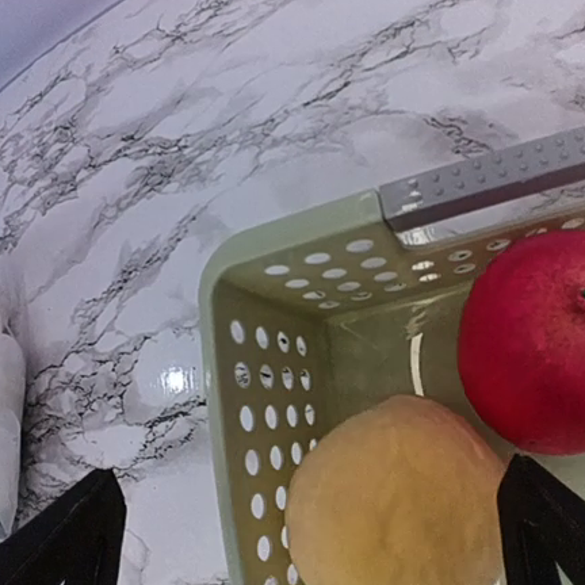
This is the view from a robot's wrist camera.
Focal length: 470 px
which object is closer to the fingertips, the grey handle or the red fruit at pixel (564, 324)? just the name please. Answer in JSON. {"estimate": "red fruit"}
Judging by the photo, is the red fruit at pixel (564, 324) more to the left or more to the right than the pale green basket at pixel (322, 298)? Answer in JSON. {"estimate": "right"}
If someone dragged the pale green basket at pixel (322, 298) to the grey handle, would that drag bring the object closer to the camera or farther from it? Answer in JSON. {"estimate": "closer"}
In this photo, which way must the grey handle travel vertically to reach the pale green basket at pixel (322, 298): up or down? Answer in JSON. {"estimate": "down"}
